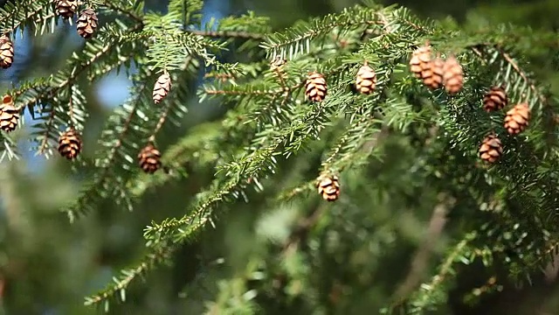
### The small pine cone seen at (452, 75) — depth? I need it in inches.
~17.4 in

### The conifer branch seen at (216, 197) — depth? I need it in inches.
~20.6 in

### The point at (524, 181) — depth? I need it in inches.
~19.8 in

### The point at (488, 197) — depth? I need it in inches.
~24.2 in

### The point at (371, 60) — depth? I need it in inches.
~19.1 in

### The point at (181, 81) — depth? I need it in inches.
~24.5 in

